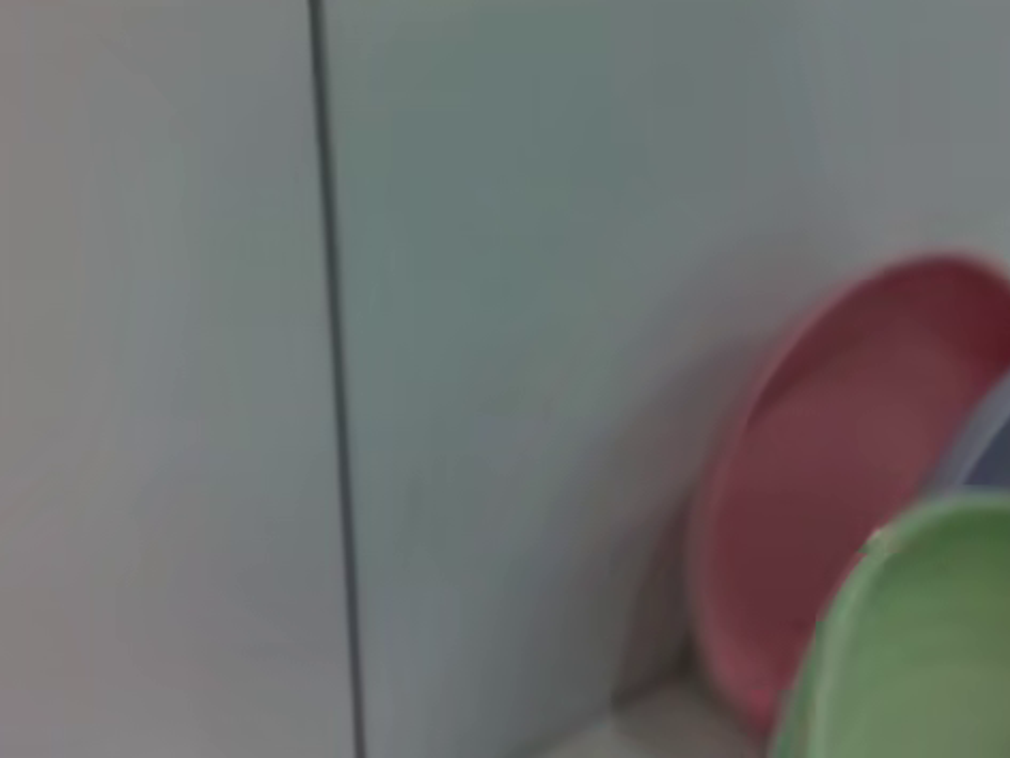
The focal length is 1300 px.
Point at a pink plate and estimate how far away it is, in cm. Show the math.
Location: (859, 460)
Edges: (698, 646), (968, 258)
Apparent span = sqrt((968 - 698)^2 + (646 - 258)^2) = 473 px
Actual span ≈ 18.1 cm
Distance from the camera = focal length * actual span / apparent span = 1300 * 18.1 / 473 = 49.7 cm
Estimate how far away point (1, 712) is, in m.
0.374
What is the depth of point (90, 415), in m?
0.361
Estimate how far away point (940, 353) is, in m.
0.527
